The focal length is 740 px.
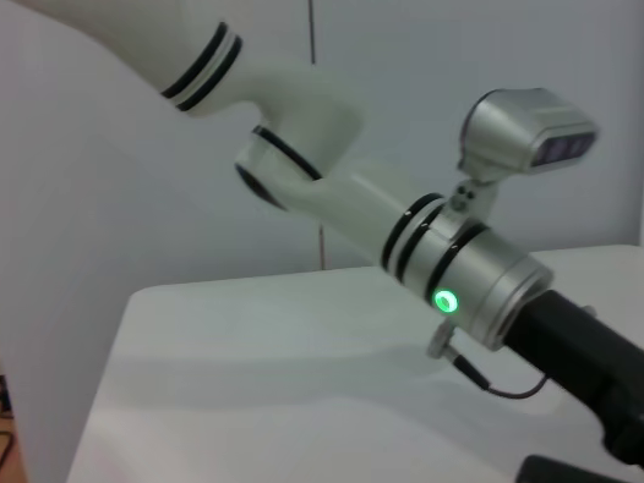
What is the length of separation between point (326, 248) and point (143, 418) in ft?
1.094

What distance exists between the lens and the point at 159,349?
652 millimetres

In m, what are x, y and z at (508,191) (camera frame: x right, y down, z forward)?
(0.213, -0.057, 0.841)

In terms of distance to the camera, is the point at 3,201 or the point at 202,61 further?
the point at 3,201

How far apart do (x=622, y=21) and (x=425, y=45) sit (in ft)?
0.711

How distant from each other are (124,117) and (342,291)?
0.934ft

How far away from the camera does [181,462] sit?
1.642 ft

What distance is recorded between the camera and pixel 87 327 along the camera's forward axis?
0.836 metres

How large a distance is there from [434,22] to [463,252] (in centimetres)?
40.4

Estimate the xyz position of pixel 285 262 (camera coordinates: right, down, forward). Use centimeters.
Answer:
(-4.0, 2.3, 83.0)

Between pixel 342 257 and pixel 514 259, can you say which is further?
pixel 342 257

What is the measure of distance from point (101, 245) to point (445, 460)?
18.39 inches

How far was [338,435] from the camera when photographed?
0.525 metres

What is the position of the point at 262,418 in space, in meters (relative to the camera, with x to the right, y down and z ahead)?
(-0.044, 0.131, 0.548)

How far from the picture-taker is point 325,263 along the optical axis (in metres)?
0.835

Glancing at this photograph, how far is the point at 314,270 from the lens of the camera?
835 millimetres

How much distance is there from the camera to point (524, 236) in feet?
2.841

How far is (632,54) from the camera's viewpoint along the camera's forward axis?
2.642 feet

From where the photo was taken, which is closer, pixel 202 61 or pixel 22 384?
pixel 202 61

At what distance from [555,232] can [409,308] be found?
0.835 feet

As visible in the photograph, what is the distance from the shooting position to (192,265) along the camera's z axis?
0.822 meters
